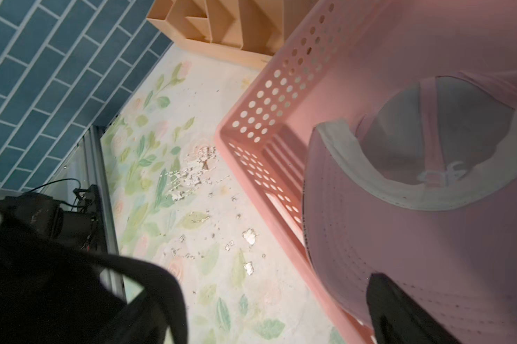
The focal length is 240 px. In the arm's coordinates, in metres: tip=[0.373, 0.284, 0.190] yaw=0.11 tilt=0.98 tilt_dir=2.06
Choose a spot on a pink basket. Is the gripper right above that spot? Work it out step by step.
Pink basket: at (437, 5)
Where the gripper would land: (319, 276)
Error right in the image ≈ 0.137 m
Error up in the image ≈ 0.263 m
Image right, in the arm's axes = (cos(yaw), sin(yaw)) = (cos(0.11), sin(0.11)) = (0.994, 0.110)
Image up, in the arm's axes = (-sin(yaw), cos(yaw)) = (-0.110, 0.994)
Move = error right × image right + error up × image up = 0.137 × (0.994, 0.110) + 0.263 × (-0.110, 0.994) = (0.107, 0.276) m
New position = tip + move = (0.373, 0.284) + (0.107, 0.276) = (0.480, 0.560) m
Distance to move = √(0.107² + 0.276²) = 0.296 m
Lined up (within 0.02 m)? 0.296 ≥ 0.02, so no
